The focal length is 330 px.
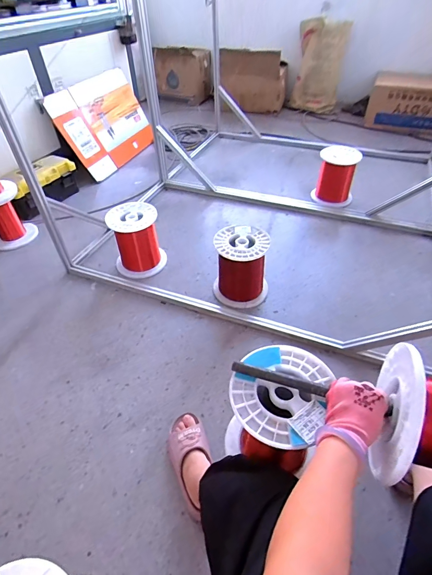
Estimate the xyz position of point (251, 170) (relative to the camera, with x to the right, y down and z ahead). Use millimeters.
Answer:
(221, -738, 2095)

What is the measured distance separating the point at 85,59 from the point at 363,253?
76.31 inches

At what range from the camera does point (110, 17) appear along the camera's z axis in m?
2.003

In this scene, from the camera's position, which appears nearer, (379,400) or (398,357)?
(379,400)

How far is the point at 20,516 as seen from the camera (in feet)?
2.546

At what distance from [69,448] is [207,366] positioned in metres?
0.438

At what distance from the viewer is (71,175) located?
177.6cm

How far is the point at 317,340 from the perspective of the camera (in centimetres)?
109.1

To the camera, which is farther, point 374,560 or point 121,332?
point 121,332

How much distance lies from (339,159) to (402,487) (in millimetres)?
1348

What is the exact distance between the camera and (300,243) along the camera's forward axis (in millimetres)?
1468

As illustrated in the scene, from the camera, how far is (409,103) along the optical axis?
2192 millimetres

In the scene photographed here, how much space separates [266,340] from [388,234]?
77.2 cm

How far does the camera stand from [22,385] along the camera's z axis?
3.303ft

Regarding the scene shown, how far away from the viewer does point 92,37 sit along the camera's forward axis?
2038mm

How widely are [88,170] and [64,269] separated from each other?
0.797 metres

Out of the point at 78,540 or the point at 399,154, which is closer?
the point at 78,540

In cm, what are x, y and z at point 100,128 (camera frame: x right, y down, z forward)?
(-68.0, -94.3, 197.6)

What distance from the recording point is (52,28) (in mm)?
1737

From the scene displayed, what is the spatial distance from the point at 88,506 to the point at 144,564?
0.184 meters

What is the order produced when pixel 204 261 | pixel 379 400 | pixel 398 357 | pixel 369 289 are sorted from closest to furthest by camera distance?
pixel 379 400, pixel 398 357, pixel 369 289, pixel 204 261

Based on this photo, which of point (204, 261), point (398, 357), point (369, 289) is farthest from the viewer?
point (204, 261)

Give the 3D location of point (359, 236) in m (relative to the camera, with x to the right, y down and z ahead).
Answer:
(0.618, -0.222, 1.441)
